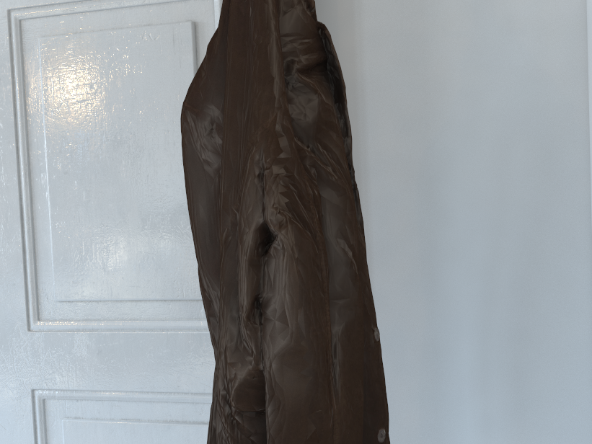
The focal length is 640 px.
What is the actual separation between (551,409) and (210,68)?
82cm

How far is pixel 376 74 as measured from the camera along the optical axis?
1.14 metres

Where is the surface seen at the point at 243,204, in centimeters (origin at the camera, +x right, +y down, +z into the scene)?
(-6, -2, 67)

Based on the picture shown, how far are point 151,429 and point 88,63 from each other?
26.7 inches

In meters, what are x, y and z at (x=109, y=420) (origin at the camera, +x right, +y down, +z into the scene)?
(-0.35, 0.37, 1.19)

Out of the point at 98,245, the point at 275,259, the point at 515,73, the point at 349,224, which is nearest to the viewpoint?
the point at 275,259

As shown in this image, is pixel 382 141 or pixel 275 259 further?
pixel 382 141

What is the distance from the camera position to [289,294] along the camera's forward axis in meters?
0.66

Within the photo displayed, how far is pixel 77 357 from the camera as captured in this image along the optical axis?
3.89 feet

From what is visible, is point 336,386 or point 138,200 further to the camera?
point 138,200

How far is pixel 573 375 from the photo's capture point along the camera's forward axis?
1.10 metres

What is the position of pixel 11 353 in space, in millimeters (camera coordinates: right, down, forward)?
(-546, 253, 1214)

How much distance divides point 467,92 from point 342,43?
0.24 metres

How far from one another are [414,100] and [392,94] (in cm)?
4

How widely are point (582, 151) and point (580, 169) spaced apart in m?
0.03

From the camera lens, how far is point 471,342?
1.13m

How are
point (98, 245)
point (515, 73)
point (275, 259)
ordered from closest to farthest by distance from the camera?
1. point (275, 259)
2. point (515, 73)
3. point (98, 245)

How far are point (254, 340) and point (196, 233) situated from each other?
0.64ft

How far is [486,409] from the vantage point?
1.13 m

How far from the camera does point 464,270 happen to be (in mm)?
1129

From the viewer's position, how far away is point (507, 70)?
3.61ft

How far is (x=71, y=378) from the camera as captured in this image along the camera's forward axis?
1.19 metres
